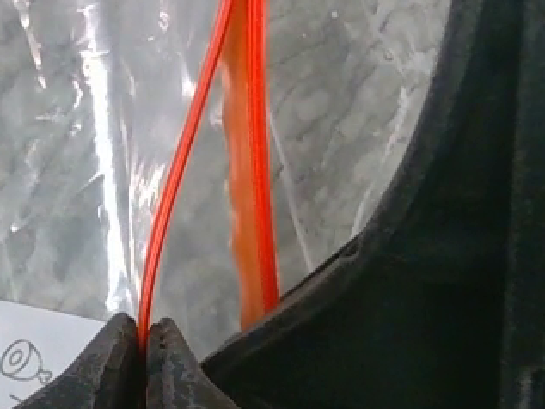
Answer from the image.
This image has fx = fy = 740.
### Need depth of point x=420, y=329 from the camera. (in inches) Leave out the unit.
4

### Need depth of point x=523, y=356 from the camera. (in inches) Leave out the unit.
4

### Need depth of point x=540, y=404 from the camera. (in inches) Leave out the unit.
4

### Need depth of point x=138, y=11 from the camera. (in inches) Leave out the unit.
8

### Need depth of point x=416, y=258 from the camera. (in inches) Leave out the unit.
4

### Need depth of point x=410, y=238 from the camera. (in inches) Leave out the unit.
4

